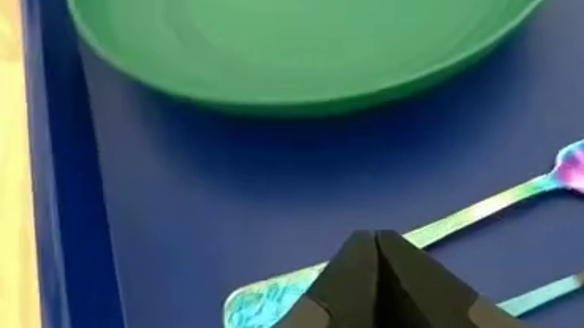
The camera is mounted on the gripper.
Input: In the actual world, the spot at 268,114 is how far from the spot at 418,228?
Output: 7.4 cm
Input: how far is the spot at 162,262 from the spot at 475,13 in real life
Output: 17.9 cm
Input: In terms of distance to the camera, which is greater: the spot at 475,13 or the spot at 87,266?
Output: the spot at 475,13
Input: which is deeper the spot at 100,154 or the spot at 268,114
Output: the spot at 100,154
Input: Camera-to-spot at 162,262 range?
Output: 20.6 cm
